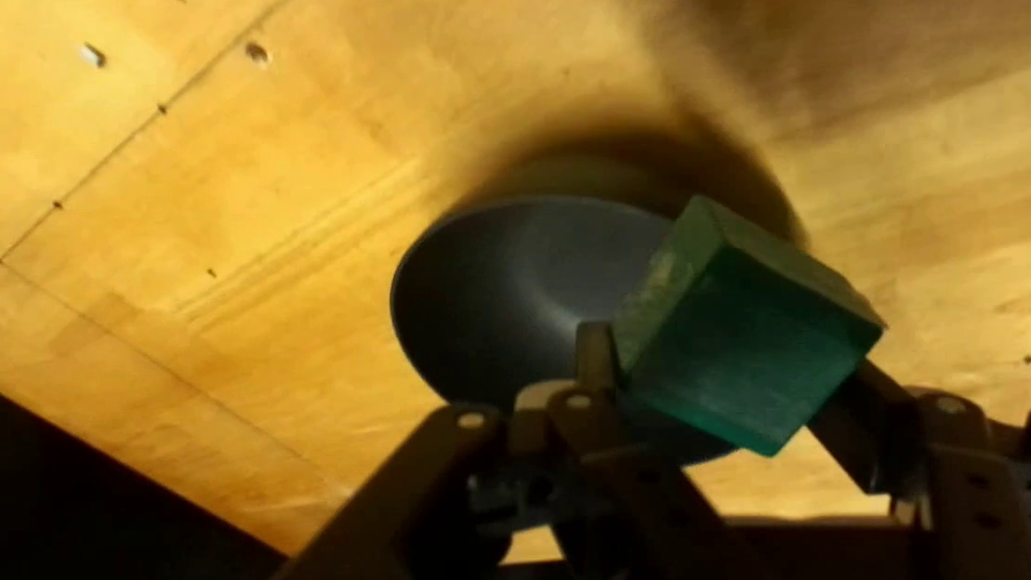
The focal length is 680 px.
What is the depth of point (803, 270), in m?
0.146
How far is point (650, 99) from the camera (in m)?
0.266
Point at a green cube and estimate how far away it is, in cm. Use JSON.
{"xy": [749, 338], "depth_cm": 14.0}
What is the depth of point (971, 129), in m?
0.249
